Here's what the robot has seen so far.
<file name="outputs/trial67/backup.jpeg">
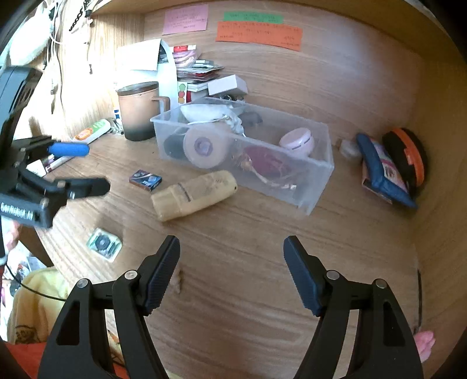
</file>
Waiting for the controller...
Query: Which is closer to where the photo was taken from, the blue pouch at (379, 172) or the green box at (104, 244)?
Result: the green box
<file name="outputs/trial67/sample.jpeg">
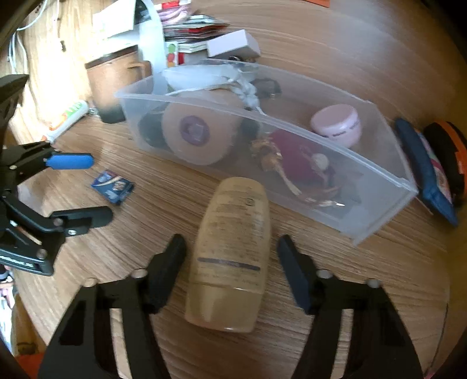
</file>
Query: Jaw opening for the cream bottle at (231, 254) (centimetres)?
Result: 4.6 centimetres
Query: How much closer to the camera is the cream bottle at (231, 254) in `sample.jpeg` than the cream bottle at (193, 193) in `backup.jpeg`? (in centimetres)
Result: 10.3 centimetres
